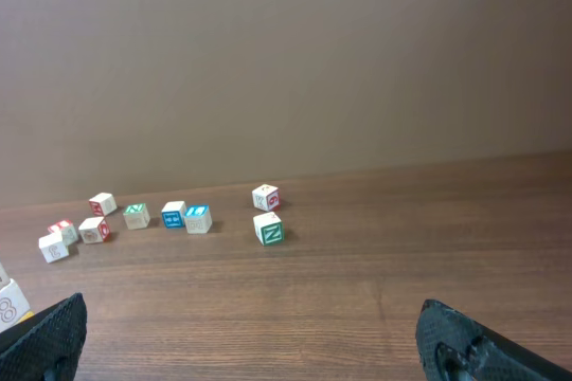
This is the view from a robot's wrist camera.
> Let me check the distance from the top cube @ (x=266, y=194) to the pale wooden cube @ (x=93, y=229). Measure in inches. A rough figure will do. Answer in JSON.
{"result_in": 10}
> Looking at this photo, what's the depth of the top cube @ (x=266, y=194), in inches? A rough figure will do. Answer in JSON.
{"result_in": 21}
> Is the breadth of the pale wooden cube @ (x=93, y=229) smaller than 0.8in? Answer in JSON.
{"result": false}
